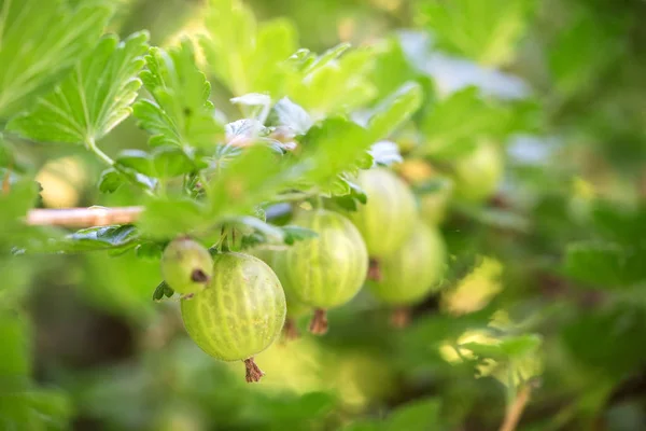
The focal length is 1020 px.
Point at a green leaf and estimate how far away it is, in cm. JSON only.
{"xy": [88, 95], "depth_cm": 17.8}
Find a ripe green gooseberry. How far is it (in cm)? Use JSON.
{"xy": [237, 310], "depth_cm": 17.3}
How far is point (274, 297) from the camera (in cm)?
17.6
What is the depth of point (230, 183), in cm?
14.9
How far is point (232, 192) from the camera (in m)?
0.15
